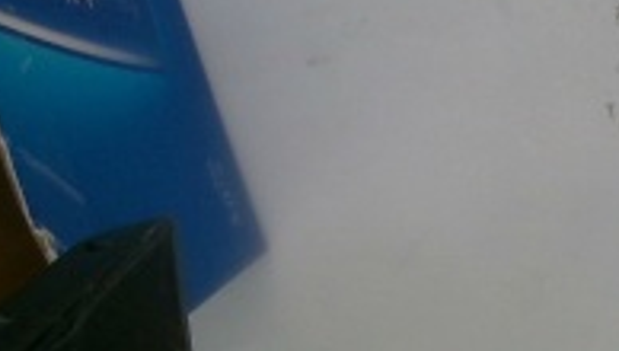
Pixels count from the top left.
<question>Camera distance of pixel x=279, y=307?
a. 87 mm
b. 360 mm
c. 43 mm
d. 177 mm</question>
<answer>b</answer>
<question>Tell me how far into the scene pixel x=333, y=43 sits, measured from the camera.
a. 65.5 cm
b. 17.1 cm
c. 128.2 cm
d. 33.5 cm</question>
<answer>d</answer>
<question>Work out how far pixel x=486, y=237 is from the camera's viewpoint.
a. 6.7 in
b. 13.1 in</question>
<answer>b</answer>
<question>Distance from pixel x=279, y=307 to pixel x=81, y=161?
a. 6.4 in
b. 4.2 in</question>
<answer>a</answer>
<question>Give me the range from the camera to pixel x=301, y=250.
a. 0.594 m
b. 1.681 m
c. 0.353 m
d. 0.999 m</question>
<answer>c</answer>
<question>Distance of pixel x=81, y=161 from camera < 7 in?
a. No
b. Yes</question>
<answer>a</answer>
